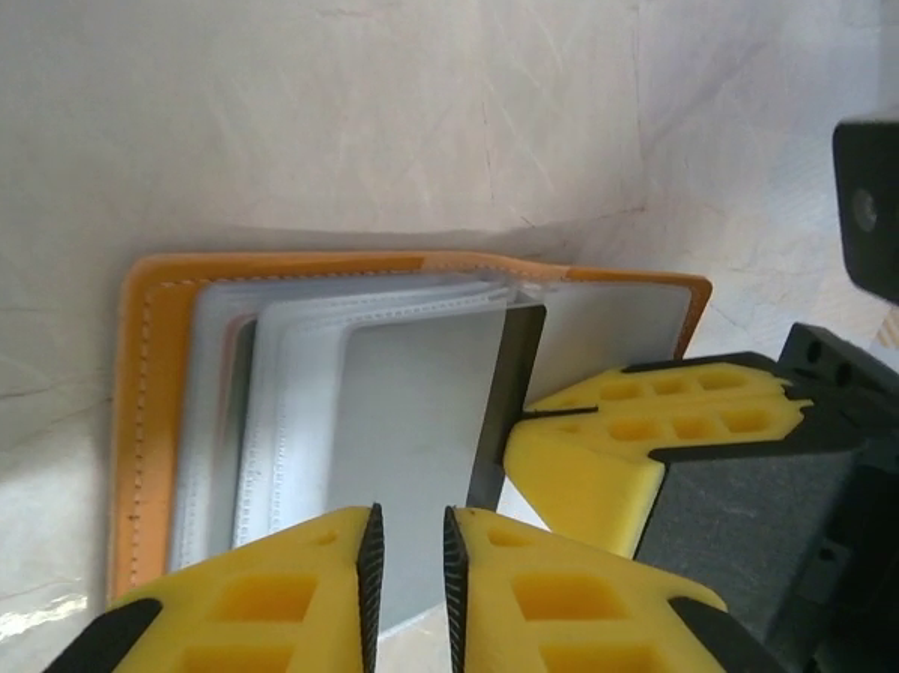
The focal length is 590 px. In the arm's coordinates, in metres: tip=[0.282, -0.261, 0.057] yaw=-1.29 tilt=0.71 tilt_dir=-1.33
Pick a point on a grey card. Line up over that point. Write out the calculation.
Grey card: at (402, 416)
Spot straight below the gripper: (321, 454)
Gap right in the picture ~ 0.019 m
Gap up in the picture ~ 0.000 m
Picture right, in the arm's axes = (cos(yaw), sin(yaw)) = (cos(-1.29), sin(-1.29)) = (0.277, -0.961)
Picture up, in the arm's axes = (-sin(yaw), cos(yaw)) = (0.961, 0.277)
Move = gap right * picture right + gap up * picture up = 0.019 * (0.277, -0.961) + 0.000 * (0.961, 0.277) = (0.005, -0.018) m
New position = tip + move = (0.282, -0.261) + (0.005, -0.018) = (0.287, -0.279) m
Distance to move = sqrt(0.005**2 + (-0.018)**2) = 0.019 m
Lined up already (within 0.02 m)? 0.019 < 0.02, so yes
